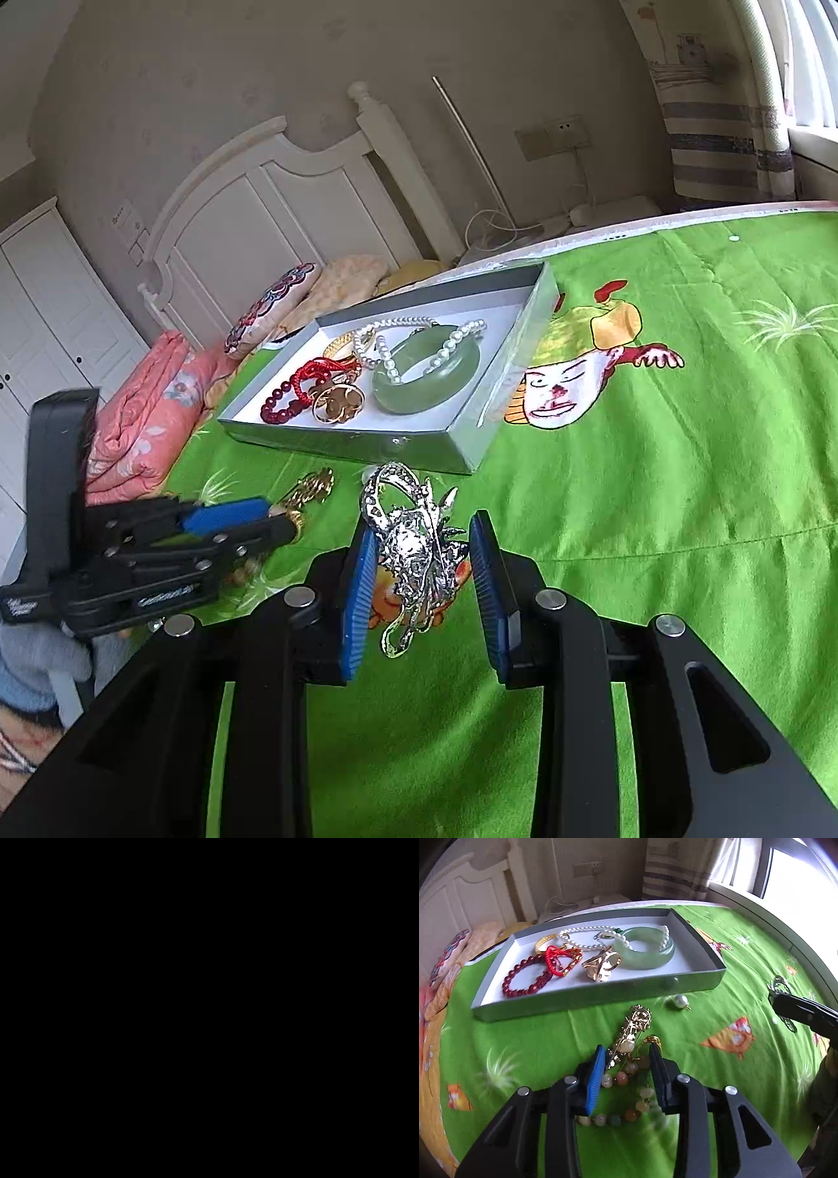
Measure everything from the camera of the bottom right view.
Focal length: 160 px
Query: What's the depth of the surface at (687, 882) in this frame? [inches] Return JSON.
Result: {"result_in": 21.0}
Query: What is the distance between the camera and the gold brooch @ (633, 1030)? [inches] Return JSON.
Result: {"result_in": 5.4}
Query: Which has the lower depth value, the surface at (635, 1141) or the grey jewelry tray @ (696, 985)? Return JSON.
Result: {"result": "surface at (635, 1141)"}
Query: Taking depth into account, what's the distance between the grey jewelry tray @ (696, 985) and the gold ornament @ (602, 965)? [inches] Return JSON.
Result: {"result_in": 4.0}
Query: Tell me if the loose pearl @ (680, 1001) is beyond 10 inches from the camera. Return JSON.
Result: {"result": false}
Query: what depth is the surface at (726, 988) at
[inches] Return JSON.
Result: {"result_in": 6.7}
